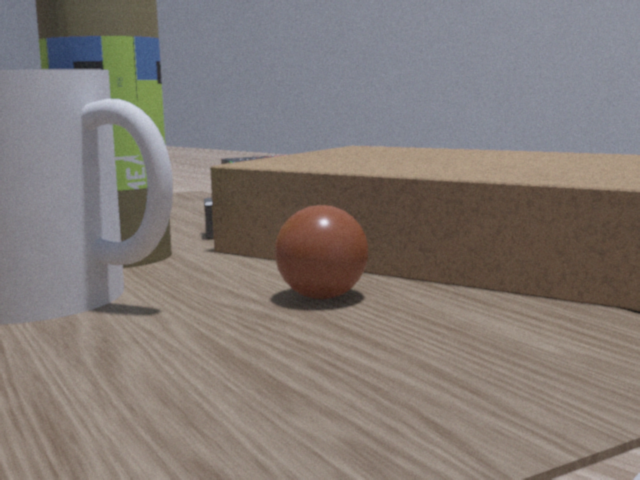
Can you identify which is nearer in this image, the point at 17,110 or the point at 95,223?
the point at 17,110

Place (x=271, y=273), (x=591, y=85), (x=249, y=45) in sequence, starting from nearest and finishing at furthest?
(x=271, y=273), (x=591, y=85), (x=249, y=45)

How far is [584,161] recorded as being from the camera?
1.336 ft

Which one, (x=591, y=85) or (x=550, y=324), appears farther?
(x=591, y=85)

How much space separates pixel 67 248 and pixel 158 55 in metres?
0.135

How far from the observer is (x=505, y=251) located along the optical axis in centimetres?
33.8

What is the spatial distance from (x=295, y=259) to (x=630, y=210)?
132 millimetres

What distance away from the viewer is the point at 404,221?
0.364m

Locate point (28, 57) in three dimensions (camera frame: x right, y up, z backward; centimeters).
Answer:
(-167.5, 104.8, -453.9)

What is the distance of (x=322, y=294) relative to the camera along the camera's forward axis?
0.326m

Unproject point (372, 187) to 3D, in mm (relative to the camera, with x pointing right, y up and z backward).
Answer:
(25, 25, -371)

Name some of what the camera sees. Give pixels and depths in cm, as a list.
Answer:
- mug (69, 193): 31.5 cm

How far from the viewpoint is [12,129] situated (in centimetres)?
29.9

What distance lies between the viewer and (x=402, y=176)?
0.361 metres

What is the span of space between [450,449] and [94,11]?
0.279m

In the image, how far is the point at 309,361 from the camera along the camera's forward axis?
26.3 cm

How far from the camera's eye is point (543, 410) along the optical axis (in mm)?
220

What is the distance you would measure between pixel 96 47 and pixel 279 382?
21.5cm
